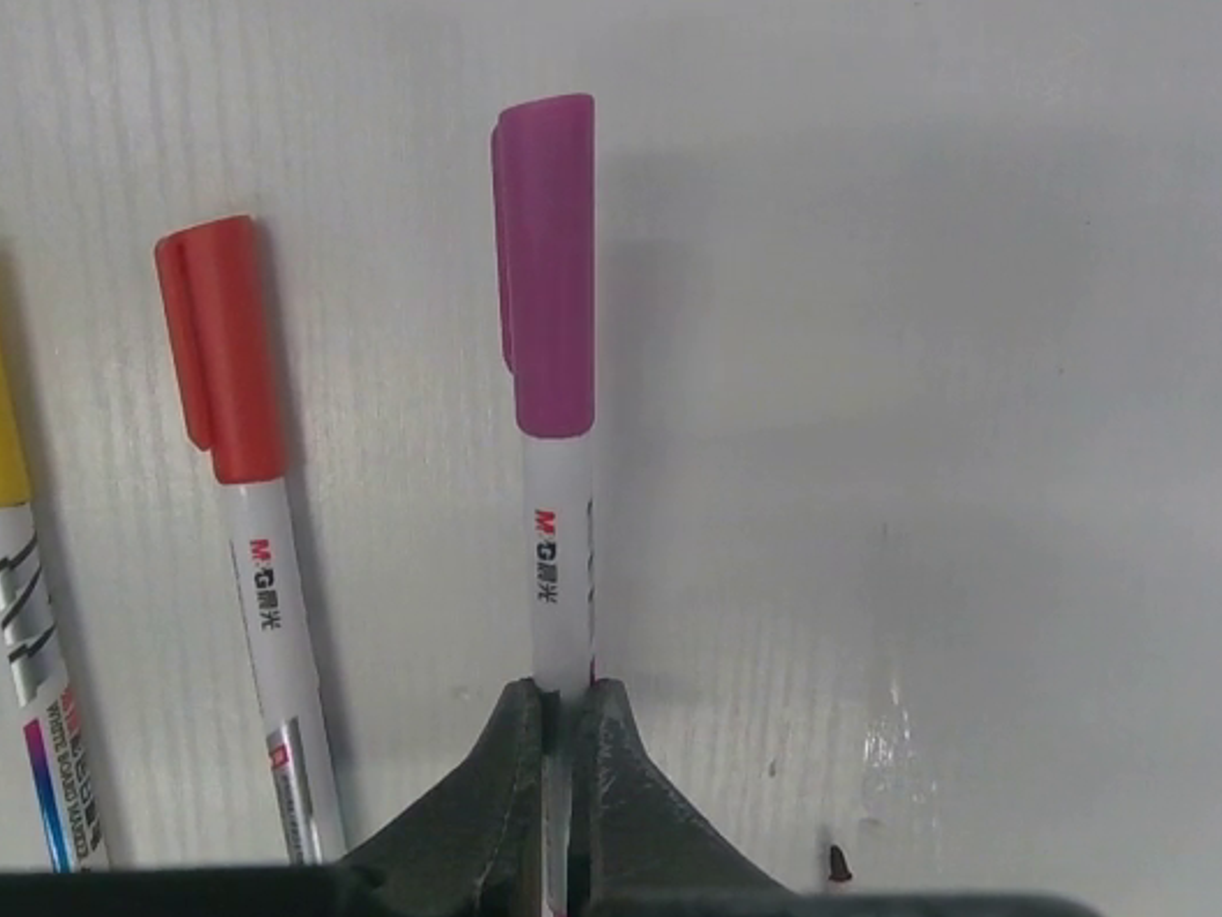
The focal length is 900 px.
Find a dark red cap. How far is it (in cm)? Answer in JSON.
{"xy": [204, 262], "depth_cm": 13.4}
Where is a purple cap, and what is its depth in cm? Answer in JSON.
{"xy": [545, 135], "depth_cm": 10.3}
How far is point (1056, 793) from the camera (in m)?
0.178
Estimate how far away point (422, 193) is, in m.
0.145
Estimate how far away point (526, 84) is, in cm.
14.3
